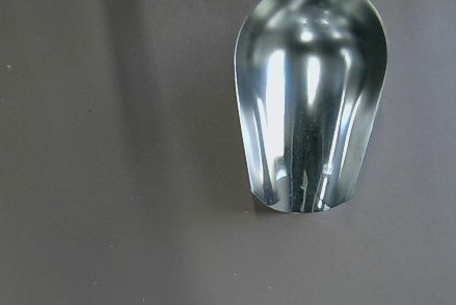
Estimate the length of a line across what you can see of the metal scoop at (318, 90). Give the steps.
Actual size ≈ 9.5 cm
Edge pixels: (235, 90), (382, 90)
Apparent size = 382 − 235 = 147 px
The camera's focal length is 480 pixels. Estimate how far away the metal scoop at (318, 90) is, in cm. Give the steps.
Depth = focal length × actual size ÷ apparent size = 480 × 9.5 ÷ 147 = 31.0 cm
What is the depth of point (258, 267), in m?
0.342
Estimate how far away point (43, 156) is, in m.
0.342
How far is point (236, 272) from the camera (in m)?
0.342
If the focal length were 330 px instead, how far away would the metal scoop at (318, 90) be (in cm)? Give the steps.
Depth = focal length × actual size ÷ apparent size = 330 × 9.5 ÷ 147 = 21.3 cm
